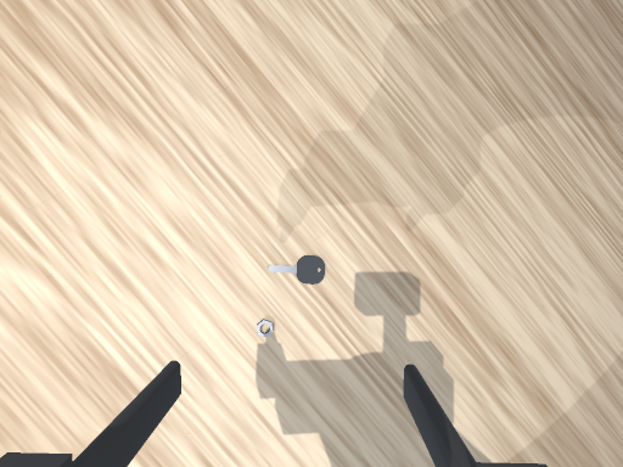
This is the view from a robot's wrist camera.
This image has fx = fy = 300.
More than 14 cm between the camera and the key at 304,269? Yes.
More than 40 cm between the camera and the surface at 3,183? No.
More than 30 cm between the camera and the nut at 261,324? No.
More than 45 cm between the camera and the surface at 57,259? No.
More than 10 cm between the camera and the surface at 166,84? Yes.
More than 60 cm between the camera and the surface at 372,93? No.
